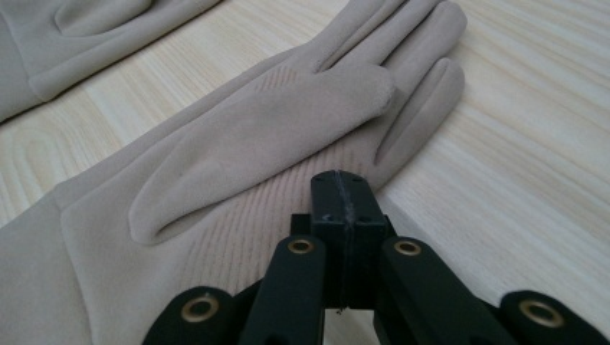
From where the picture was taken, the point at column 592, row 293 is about 3.8 inches away.
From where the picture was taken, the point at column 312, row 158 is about 3.9 inches away.
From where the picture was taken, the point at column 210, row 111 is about 5.0 inches away.
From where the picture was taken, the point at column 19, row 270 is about 4.1 inches away.
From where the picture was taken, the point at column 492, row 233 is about 4.2 inches away.
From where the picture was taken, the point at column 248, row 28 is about 6.5 inches away.
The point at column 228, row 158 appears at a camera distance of 3.9 inches.
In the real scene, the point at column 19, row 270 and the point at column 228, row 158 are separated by 3.2 inches, point to point.
